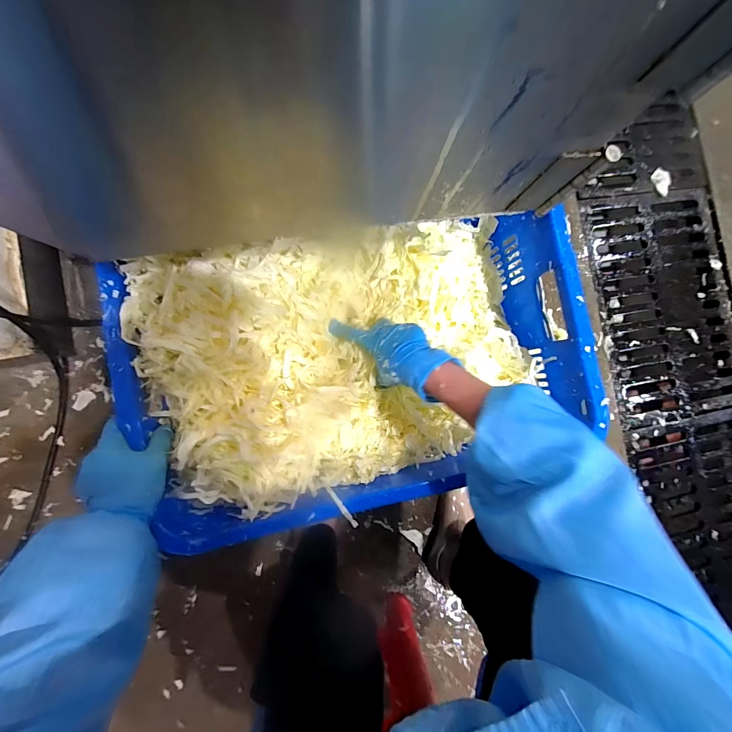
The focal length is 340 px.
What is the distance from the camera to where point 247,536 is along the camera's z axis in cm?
38.2

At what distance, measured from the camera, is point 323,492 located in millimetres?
408

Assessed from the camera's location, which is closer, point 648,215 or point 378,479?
point 378,479

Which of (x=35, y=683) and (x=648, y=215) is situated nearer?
(x=35, y=683)

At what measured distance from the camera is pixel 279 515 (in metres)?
0.396

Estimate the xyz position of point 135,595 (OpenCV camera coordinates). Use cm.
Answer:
(-20.5, 20.4, 29.8)

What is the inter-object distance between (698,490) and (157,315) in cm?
123.7

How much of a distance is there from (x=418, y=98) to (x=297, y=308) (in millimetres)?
472

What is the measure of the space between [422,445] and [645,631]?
1.031 ft

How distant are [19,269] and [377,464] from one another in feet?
2.303

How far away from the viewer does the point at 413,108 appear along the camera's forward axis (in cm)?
61.4

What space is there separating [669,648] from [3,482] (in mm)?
1003

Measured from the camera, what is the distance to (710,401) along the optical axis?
0.863 metres

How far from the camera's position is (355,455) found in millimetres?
442

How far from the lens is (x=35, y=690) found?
0.237 m

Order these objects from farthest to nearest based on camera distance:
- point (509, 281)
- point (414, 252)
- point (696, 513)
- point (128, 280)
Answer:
point (696, 513) → point (509, 281) → point (414, 252) → point (128, 280)

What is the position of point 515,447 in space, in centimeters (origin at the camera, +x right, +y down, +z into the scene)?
(13.5, 7.3, 30.2)

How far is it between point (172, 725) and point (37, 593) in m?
0.718

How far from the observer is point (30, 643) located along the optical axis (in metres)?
0.243

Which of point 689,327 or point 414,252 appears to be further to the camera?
point 689,327

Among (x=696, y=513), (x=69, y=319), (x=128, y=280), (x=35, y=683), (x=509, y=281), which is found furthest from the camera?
(x=696, y=513)

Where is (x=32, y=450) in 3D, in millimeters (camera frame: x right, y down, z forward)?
(-661, 168, 664)

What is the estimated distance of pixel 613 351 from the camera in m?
0.847
